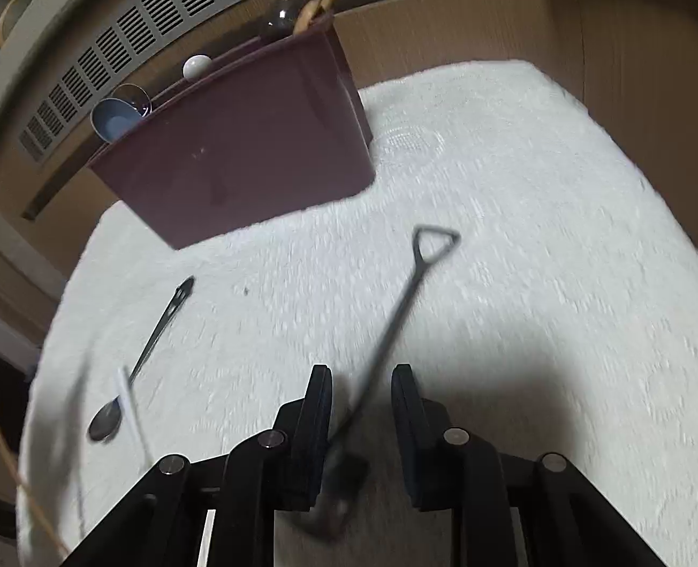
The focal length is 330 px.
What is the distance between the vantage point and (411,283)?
148 mm

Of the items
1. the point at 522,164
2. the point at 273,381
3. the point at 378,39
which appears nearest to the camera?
the point at 273,381

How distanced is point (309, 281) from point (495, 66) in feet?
0.915

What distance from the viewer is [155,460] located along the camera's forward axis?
0.138 m

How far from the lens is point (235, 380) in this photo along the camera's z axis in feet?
0.496

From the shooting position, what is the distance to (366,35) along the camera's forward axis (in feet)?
0.820

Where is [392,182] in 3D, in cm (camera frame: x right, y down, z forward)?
(2.6, -6.2, 19.3)

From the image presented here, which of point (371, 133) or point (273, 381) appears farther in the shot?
point (371, 133)

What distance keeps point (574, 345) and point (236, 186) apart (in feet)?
0.647

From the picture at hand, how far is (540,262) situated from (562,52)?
0.299 metres

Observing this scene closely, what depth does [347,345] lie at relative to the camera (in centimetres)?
14.2

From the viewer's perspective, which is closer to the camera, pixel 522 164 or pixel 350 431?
pixel 350 431

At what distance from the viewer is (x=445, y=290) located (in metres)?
0.139

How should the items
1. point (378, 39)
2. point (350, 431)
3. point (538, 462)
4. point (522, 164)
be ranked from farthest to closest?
point (378, 39) → point (522, 164) → point (350, 431) → point (538, 462)

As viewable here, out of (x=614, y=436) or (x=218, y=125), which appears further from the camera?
(x=218, y=125)

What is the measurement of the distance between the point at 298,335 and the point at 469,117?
192 millimetres

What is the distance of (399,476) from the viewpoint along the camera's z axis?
0.103 metres

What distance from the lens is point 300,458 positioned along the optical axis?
0.240 ft

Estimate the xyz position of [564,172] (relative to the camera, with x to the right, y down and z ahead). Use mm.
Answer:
(121, -63, 149)

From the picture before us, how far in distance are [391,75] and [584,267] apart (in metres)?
0.268

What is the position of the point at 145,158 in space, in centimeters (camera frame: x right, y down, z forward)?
(-12.7, -7.8, 16.6)

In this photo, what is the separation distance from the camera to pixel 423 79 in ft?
0.874

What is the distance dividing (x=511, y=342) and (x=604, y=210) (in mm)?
91
